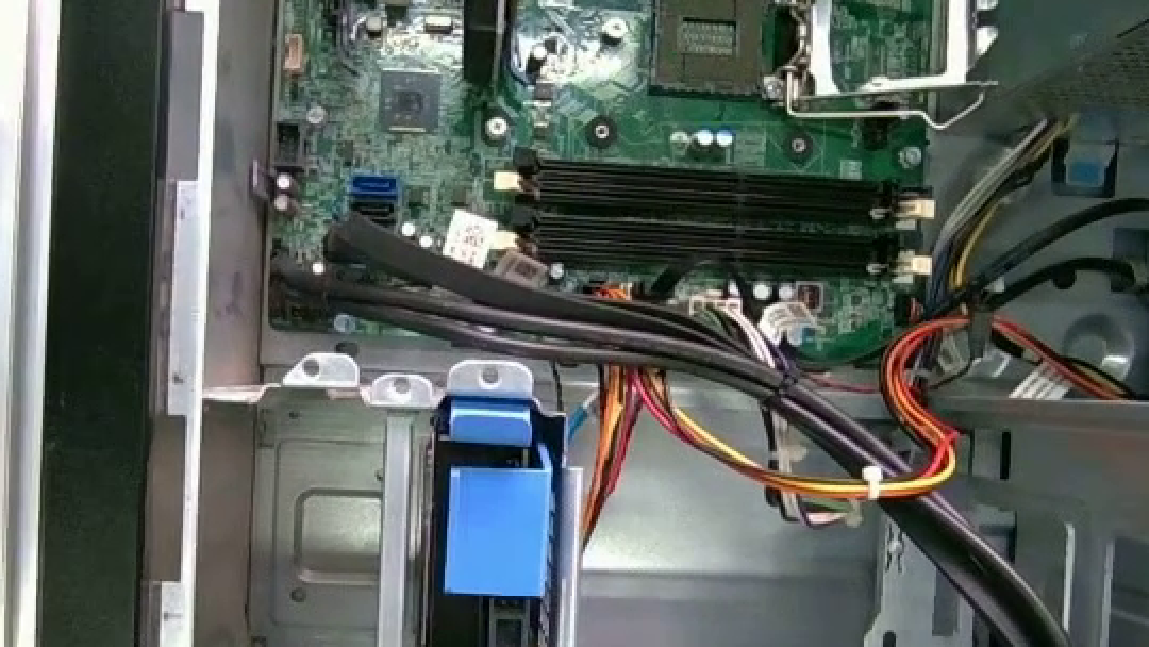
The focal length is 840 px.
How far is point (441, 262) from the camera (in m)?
0.240
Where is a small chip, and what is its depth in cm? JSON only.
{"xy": [411, 94], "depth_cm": 30.7}
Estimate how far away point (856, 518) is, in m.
0.298
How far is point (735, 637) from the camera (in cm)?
33.6
